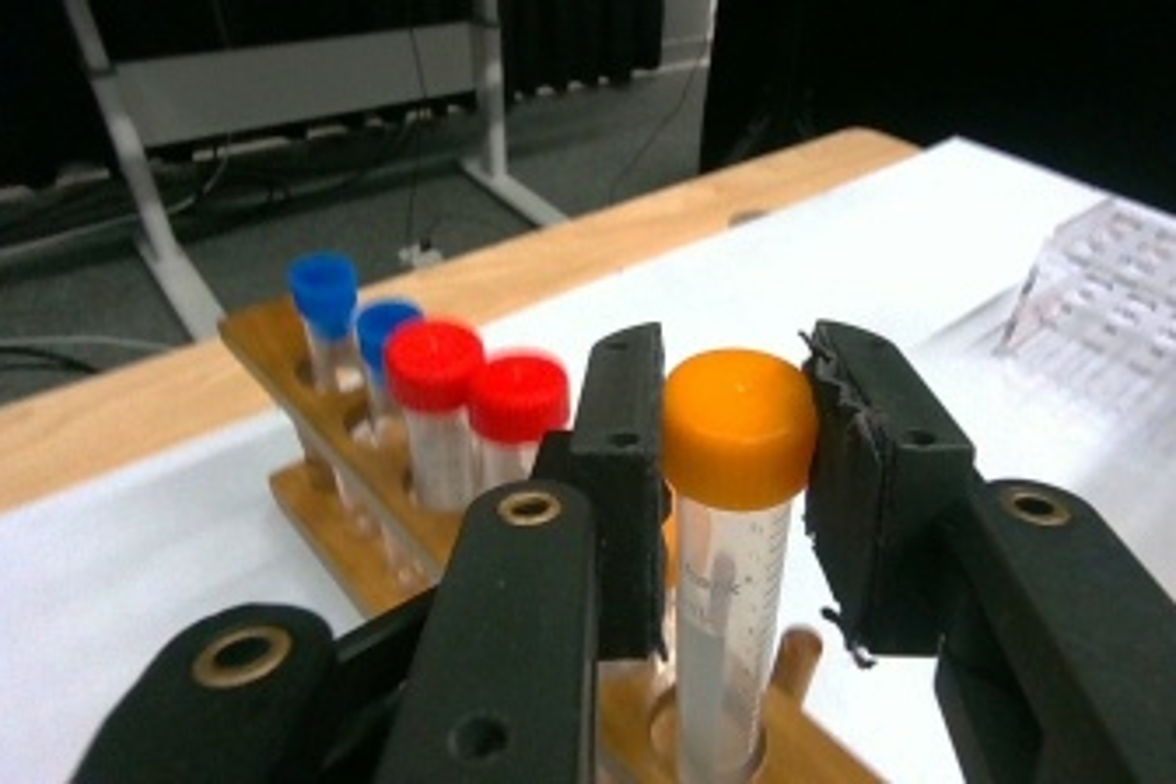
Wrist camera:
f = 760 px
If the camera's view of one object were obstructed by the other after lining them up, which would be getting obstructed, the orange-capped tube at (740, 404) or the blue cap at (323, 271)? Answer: the blue cap
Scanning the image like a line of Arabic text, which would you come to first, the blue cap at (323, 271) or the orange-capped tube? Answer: the orange-capped tube
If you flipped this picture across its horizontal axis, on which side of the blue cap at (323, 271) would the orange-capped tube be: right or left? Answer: right
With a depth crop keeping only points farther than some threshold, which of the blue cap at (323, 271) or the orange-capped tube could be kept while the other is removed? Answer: the blue cap
